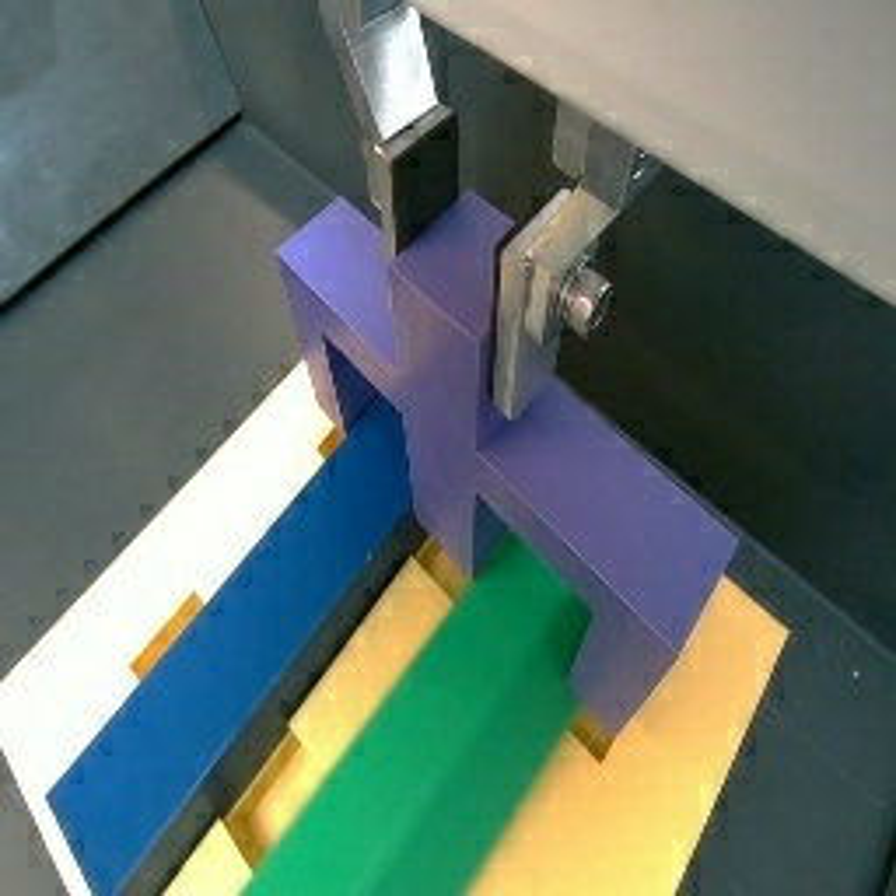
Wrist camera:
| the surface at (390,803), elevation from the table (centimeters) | 8.7 |
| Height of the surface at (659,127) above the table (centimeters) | 22.7 |
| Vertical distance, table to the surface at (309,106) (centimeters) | 4.7 |
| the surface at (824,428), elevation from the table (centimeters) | 7.1 |
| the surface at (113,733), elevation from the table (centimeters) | 8.1 |
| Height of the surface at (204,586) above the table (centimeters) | 5.4 |
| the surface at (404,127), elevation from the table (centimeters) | 18.9 |
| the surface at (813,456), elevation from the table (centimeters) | 5.7 |
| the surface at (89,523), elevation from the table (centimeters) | 0.0 |
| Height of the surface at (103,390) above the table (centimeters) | 0.0 |
